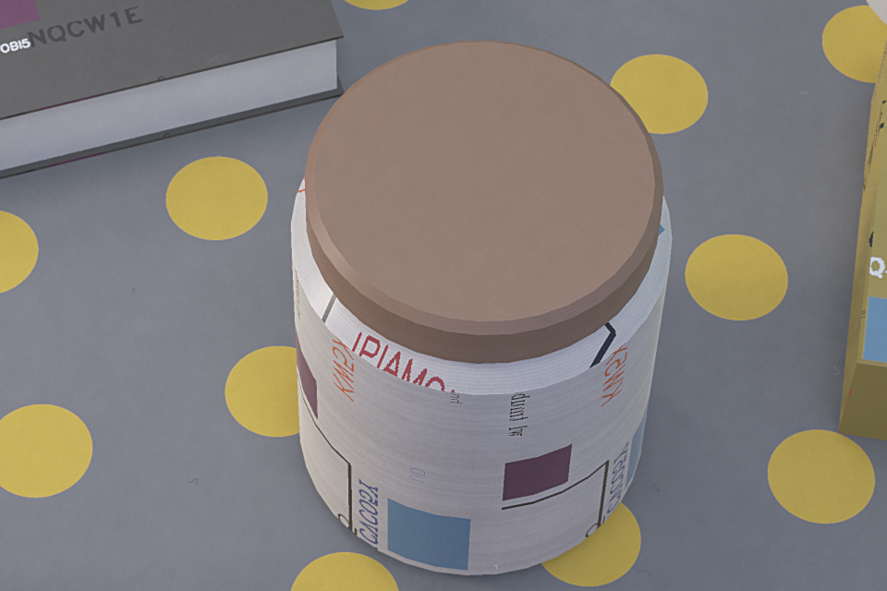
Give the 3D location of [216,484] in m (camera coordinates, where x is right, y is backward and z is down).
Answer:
(-0.053, -0.684, 0.044)

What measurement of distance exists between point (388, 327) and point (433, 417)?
0.026 m

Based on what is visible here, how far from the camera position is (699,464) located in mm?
689

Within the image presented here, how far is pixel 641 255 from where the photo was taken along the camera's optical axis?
0.595 metres

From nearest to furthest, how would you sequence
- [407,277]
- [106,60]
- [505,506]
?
[407,277] → [505,506] → [106,60]

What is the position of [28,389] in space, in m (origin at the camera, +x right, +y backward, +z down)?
(-0.099, -0.697, 0.022)

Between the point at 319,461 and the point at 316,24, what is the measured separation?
123mm

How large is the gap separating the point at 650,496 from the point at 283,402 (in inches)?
3.56

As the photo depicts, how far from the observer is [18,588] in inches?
26.30

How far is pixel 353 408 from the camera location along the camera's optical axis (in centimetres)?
62.2

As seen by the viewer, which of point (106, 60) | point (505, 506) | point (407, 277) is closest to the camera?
point (407, 277)

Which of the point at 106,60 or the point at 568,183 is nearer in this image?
the point at 568,183

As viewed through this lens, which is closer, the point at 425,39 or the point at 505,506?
the point at 505,506

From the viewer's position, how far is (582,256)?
592mm

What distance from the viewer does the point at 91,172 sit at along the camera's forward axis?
73.1cm

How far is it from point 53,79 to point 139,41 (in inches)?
0.94

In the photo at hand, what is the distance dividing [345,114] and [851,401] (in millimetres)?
149

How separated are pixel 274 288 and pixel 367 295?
128 mm

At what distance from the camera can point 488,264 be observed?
1.939ft

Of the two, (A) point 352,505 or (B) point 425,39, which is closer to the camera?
(A) point 352,505

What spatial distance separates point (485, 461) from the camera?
62.1 centimetres

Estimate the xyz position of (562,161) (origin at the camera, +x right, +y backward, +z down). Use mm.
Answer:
(25, -605, -28)

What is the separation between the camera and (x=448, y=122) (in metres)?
0.610
